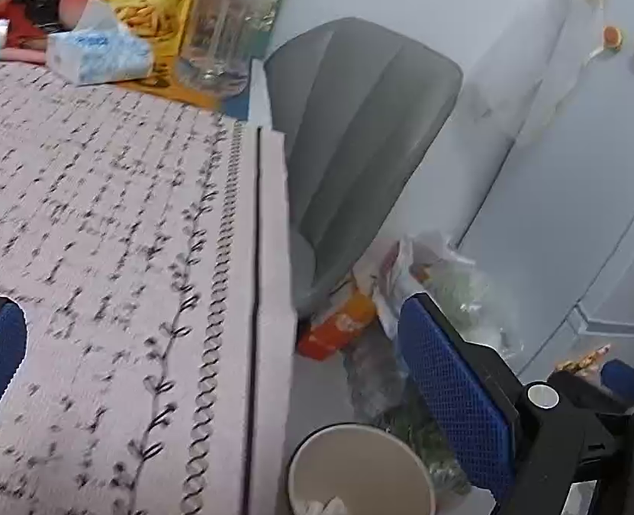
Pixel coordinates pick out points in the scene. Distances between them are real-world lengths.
Euclidean the point at [233, 262]–the point at [513, 37] ... 103.1 centimetres
the point at [540, 279] depth from viewpoint ... 104.6 centimetres
distance from the point at [374, 26] to the point at [403, 452] ... 85.0 centimetres
the point at [374, 26] range from camera ... 95.1 centimetres
the point at [513, 37] depth ... 103.6 centimetres
distant one of the point at [233, 262], the point at [403, 452] ... the point at [403, 452]
the point at [410, 25] camera depth ... 101.3 centimetres
